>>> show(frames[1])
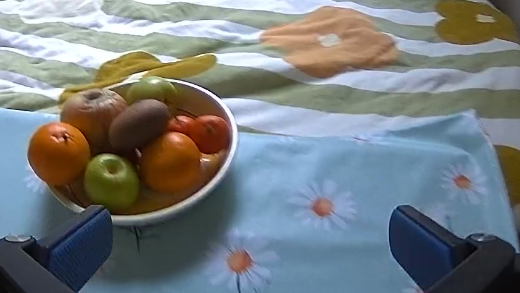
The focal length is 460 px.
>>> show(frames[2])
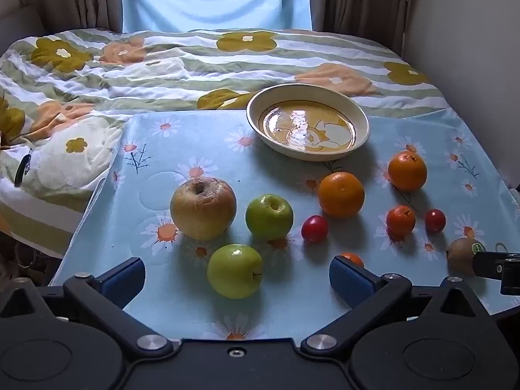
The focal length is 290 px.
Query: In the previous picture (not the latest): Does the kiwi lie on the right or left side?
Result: left
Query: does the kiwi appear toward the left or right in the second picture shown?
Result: right
